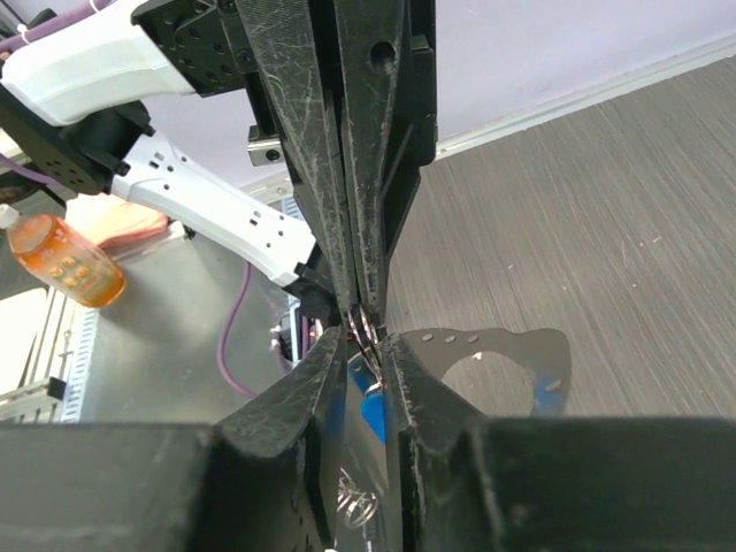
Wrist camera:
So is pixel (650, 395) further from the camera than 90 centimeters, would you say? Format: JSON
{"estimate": false}
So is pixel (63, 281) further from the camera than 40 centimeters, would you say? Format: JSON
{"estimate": true}
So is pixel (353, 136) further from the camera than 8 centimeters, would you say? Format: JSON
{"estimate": true}
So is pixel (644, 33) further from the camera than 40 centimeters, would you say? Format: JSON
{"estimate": true}
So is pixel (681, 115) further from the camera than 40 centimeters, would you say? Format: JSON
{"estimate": true}
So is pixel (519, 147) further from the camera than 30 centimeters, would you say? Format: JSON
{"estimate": true}
